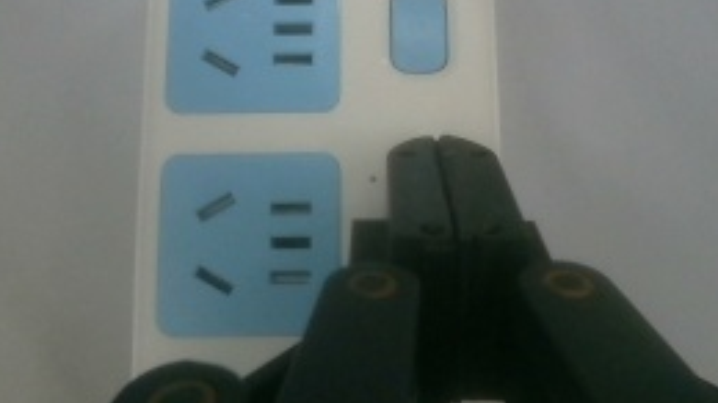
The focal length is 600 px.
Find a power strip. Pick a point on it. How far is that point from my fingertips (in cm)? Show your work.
Where the fingertips would meet: at (430, 181), depth ≈ 11.2 cm
Power strip: at (321, 6), depth ≈ 12.1 cm
Forward = object depth - fingertip depth = 12.1 - 11.2 = 0.9 cm
Right of the fingertips ≈ -2.1 cm
Down from the fingertips ≈ -3.5 cm
Straight-line distance = √(forward² + right² + down²) = √(0.9² + (-2.1)² + (-3.5)²) = 4.2 cm
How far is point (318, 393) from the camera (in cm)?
5.5
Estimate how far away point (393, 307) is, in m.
0.067
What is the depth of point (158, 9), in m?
0.121
